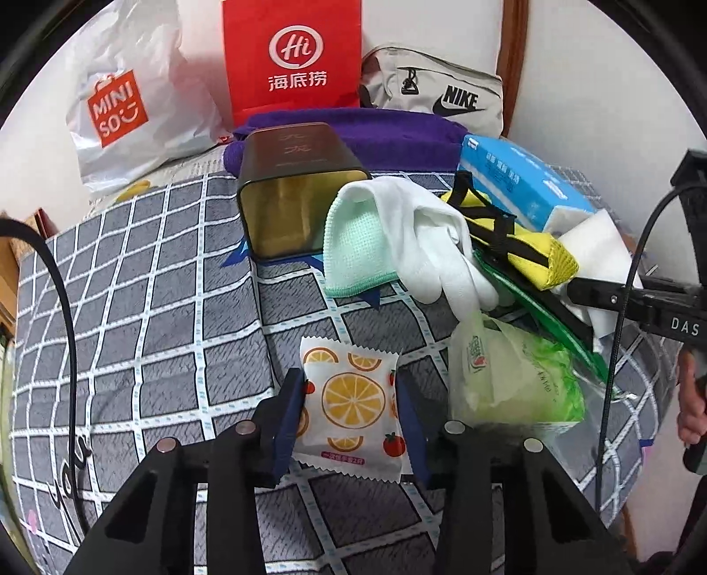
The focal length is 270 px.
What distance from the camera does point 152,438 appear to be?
0.096 metres

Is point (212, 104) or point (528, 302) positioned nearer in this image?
point (528, 302)

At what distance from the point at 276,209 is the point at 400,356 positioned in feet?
0.354

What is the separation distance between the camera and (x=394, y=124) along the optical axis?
0.386 m

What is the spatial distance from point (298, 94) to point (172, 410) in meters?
0.469

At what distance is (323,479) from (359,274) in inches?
4.01

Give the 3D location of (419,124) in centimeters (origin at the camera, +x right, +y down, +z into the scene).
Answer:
(12.4, -32.0, 38.6)

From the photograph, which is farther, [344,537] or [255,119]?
[255,119]

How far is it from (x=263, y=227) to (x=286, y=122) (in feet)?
1.053

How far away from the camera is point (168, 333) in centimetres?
13.4

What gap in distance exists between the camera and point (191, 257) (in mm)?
176

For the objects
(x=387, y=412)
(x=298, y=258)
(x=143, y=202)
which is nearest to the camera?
(x=387, y=412)

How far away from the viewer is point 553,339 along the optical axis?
5.51 inches

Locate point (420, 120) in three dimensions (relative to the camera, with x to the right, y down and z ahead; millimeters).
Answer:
(126, -331, 387)

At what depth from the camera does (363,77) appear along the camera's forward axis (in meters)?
0.388

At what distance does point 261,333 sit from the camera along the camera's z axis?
134 mm

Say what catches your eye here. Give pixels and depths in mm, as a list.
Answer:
- orange-print packet (351, 403): 115 mm
- checked bedspread (155, 310): 146 mm

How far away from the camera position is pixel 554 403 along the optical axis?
0.087 metres
